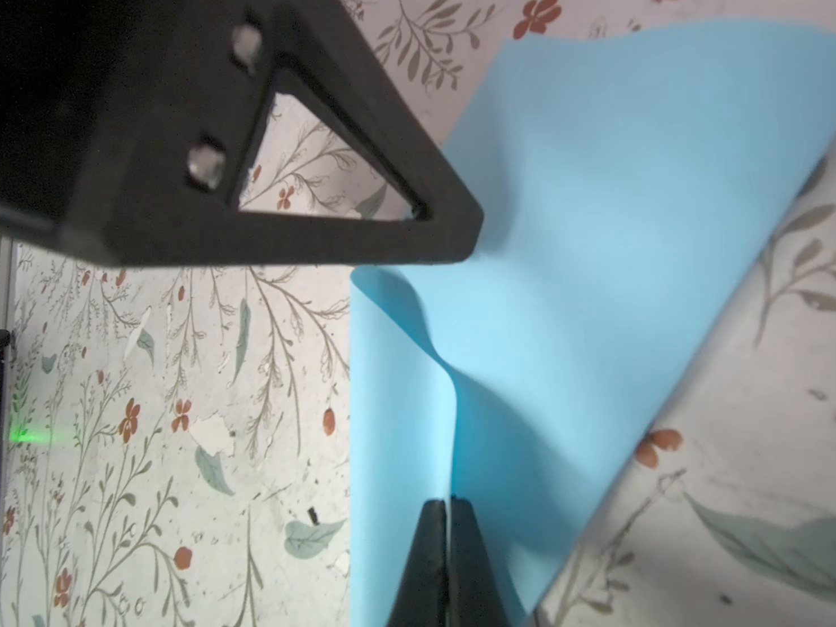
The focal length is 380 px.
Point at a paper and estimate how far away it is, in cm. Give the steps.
Location: (613, 212)
Edges: (351, 590), (710, 21)
Size in pixels = √((710 - 351)² + (590 - 21)²) = 673 px
Physical size ≈ 17.5 cm
Depth = focal length · physical size / size in pixels = 380 · 17.5 / 673 = 9.9 cm
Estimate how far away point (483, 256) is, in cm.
11.5
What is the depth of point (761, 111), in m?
0.088
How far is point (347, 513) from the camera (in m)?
0.116
